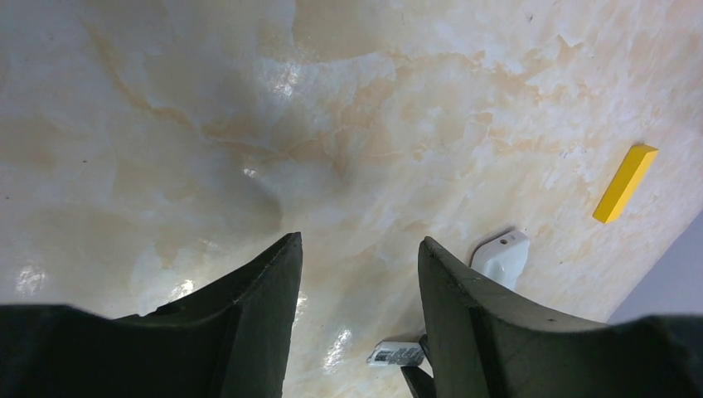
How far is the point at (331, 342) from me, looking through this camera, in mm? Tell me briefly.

The distance between the lens and the point at (331, 342) is 223 mm.

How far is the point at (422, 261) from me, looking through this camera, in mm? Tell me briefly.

The distance between the lens and the point at (422, 261) is 135 mm.

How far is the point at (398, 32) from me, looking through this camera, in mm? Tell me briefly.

The distance between the lens and the point at (398, 32) is 138 mm.

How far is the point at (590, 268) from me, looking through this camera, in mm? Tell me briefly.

The distance between the lens and the point at (590, 268) is 439 mm.

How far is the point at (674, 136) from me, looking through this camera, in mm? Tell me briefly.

The distance between the lens and the point at (674, 136) is 355 mm.

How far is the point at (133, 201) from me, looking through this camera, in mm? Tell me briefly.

The distance between the lens and the point at (133, 201) is 119 mm.

